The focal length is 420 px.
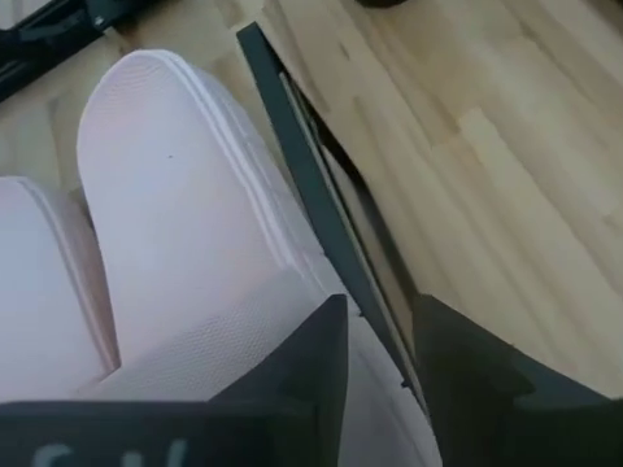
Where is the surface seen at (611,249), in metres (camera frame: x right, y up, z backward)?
(0.207, -0.011, -0.271)

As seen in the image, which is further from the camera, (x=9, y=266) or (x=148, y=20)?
(x=148, y=20)

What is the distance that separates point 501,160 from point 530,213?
48 mm

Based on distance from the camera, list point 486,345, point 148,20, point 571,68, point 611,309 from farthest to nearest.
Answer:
point 148,20 > point 571,68 > point 611,309 > point 486,345

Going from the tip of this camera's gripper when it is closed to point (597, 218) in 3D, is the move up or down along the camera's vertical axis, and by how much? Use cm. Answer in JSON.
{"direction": "up", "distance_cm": 3.0}

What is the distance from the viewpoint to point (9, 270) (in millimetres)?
231

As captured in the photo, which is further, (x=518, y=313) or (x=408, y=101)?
(x=408, y=101)

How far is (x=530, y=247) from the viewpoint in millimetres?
289

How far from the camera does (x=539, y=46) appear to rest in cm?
32.8

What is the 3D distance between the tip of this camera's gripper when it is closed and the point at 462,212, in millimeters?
229

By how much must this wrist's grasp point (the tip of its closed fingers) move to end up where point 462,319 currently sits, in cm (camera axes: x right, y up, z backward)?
(1.2, 0.1, 2.3)

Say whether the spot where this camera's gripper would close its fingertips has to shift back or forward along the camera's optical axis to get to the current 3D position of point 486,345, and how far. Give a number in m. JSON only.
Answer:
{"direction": "back", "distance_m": 0.035}

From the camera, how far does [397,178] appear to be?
33.7 cm

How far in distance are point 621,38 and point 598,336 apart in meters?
0.232

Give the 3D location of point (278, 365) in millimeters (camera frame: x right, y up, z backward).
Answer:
(-5, -22, -69)

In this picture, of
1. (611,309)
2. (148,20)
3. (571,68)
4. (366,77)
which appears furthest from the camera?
(148,20)

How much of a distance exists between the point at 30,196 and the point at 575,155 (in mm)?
356

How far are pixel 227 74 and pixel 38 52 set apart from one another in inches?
9.67

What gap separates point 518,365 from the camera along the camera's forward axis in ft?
0.213

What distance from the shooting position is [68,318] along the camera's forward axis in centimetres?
20.6

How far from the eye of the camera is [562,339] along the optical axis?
266 millimetres

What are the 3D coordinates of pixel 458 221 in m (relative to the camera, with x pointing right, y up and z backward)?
(0.112, 0.009, -0.311)

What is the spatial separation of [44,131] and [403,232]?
1.383 feet

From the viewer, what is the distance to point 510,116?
0.320m

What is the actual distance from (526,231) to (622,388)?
0.383 ft

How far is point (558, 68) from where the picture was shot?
31.8 centimetres

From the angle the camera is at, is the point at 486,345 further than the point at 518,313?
No
